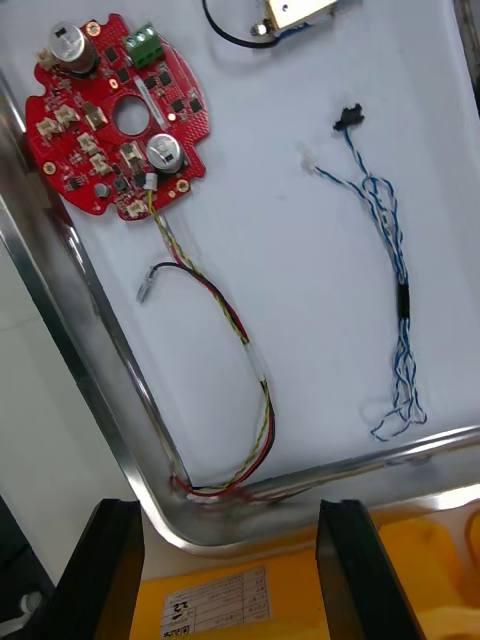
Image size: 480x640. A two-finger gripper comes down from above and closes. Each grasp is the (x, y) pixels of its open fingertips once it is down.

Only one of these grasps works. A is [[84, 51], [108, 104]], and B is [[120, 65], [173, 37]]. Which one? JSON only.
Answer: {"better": "B", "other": "misses"}

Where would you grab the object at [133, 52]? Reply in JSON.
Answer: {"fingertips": [[129, 17], [161, 82]]}

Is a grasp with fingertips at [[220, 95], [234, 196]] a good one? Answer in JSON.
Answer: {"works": false, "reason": "misses"}

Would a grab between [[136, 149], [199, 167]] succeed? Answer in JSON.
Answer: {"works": true}

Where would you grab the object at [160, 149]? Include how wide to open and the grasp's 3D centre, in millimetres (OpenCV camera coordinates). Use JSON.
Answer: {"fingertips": [[137, 180], [197, 132]], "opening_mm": 38, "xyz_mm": [-32, -81, 194]}

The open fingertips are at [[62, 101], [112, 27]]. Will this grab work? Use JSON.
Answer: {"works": true}

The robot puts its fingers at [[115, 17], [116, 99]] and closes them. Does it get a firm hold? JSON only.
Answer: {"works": false, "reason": "slips"}

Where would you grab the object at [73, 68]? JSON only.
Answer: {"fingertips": [[48, 85], [108, 27]]}

